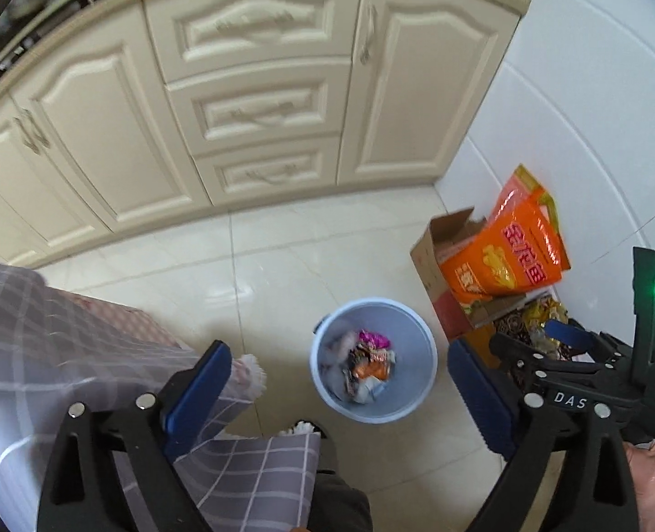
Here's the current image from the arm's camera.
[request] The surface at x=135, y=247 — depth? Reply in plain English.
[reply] From the lens, the surface at x=135, y=247 is about 84.0 centimeters away.
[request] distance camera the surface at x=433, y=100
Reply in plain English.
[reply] The surface at x=433, y=100 lies at roughly 61.1 centimeters from the camera.
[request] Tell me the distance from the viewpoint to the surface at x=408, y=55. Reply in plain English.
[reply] The depth at the surface at x=408, y=55 is 47.7 centimeters.
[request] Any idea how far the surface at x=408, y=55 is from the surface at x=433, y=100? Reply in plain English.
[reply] distance from the surface at x=408, y=55 to the surface at x=433, y=100 is roughly 17.1 centimeters
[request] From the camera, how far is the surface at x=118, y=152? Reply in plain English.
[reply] The surface at x=118, y=152 is at a depth of 51.5 centimeters.
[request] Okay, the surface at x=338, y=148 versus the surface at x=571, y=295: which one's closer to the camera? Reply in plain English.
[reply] Between the surface at x=571, y=295 and the surface at x=338, y=148, the nearer to the camera turns out to be the surface at x=571, y=295.
